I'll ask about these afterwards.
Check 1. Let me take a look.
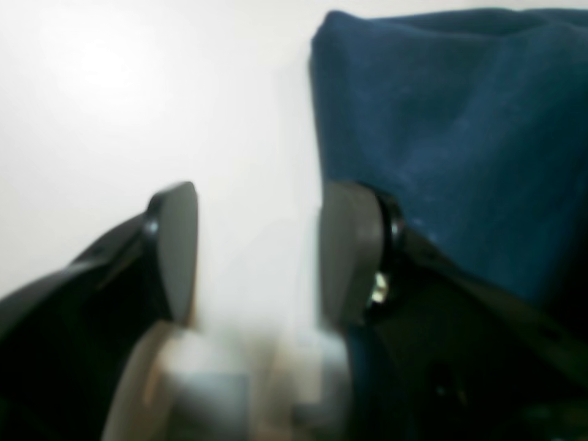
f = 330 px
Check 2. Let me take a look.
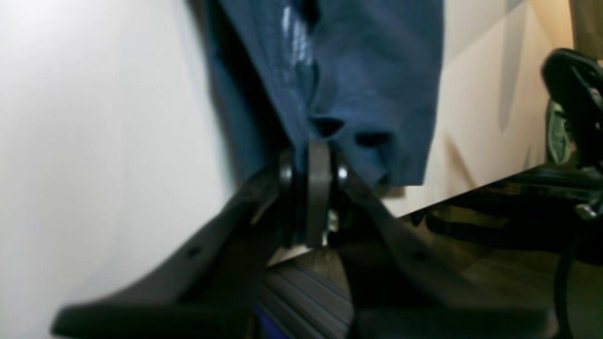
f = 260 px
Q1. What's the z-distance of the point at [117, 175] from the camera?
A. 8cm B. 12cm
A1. B. 12cm

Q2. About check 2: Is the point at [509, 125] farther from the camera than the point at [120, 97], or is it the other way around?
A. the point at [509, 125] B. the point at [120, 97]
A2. A. the point at [509, 125]

